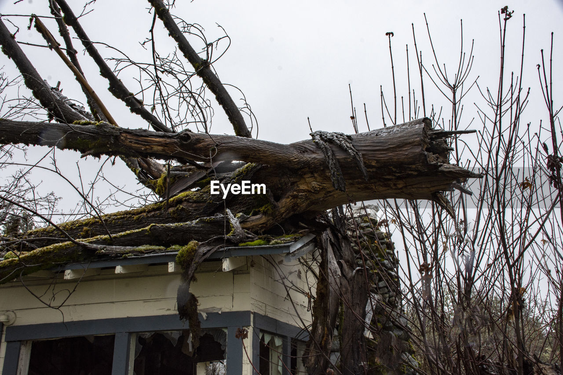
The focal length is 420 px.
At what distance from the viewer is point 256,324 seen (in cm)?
485

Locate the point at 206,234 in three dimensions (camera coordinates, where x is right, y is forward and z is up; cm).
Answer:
(-89, 499, -56)

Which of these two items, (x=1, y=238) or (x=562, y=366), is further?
(x=1, y=238)

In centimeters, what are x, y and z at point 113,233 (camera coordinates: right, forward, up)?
(-215, 544, -59)

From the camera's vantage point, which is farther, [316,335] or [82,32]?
[82,32]

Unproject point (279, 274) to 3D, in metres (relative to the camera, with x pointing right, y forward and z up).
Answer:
(-0.02, 5.62, -1.16)

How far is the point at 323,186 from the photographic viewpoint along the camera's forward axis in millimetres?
4742

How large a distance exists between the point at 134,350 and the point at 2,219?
2.25 m

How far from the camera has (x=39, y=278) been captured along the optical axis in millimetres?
5410

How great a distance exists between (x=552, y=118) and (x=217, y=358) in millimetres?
6232

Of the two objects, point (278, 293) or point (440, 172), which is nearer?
point (440, 172)

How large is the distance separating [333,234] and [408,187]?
1.53 metres

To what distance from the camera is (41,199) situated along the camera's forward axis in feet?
17.6

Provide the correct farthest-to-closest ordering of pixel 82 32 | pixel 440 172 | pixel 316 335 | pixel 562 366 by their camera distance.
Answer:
pixel 82 32 > pixel 316 335 > pixel 440 172 > pixel 562 366

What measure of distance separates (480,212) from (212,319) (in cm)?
304

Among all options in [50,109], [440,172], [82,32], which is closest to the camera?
[440,172]

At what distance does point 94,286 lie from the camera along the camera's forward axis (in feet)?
17.1

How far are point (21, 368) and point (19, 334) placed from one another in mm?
407

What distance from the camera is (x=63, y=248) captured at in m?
4.84

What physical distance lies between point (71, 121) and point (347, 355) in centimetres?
566

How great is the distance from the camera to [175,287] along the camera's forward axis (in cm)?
502

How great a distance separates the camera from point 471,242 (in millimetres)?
3932

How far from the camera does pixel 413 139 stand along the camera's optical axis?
13.9ft
